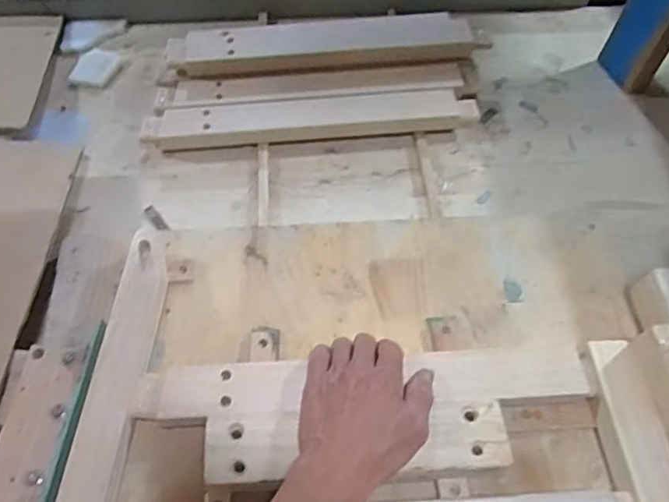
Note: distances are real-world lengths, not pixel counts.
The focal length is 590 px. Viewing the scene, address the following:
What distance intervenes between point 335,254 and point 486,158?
263 mm

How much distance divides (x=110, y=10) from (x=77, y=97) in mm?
171

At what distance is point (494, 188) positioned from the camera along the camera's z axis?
0.748 m

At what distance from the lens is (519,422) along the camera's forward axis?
55.1 cm

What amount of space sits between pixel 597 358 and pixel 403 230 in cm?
23.1

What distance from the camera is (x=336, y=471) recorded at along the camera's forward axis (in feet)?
1.423

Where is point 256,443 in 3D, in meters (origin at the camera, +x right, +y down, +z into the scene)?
(-0.066, 0.162, 0.492)

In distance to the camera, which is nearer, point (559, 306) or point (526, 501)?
point (526, 501)

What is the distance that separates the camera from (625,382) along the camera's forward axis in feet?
1.748

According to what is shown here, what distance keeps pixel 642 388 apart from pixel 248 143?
0.508 m

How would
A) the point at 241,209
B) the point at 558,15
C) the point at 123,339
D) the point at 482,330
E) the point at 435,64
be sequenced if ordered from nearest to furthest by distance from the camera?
1. the point at 123,339
2. the point at 482,330
3. the point at 241,209
4. the point at 435,64
5. the point at 558,15

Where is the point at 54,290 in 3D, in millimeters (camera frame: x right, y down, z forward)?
(-297, 42, 606)

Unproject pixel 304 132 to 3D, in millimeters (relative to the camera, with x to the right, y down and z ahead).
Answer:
(-39, -154, 767)

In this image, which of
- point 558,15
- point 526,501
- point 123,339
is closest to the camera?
point 526,501

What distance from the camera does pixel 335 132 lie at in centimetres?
77.3

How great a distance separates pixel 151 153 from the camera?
0.747 metres

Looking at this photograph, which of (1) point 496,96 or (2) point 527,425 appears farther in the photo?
(1) point 496,96

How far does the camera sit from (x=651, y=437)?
507mm

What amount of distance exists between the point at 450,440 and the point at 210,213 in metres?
0.381

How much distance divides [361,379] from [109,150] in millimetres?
475

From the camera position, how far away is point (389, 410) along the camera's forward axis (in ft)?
1.539

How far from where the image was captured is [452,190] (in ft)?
2.427

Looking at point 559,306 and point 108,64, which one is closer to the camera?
point 559,306
